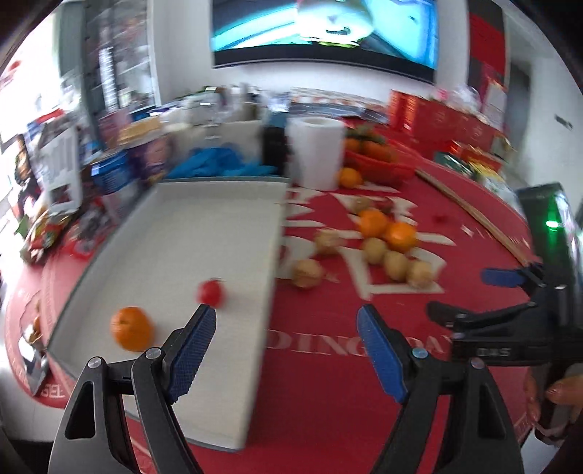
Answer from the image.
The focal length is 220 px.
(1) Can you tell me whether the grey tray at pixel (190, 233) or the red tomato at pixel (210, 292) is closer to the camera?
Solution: That would be the red tomato.
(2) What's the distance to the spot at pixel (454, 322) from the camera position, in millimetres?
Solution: That's 117 mm.
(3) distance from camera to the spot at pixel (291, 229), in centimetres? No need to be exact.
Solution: Somewhere near 26 cm.
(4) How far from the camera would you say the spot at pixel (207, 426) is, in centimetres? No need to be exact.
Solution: The spot at pixel (207, 426) sits about 11 cm away.
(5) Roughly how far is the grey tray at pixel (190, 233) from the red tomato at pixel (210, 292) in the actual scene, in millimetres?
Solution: roughly 112 mm
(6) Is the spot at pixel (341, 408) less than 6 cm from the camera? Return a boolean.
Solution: False
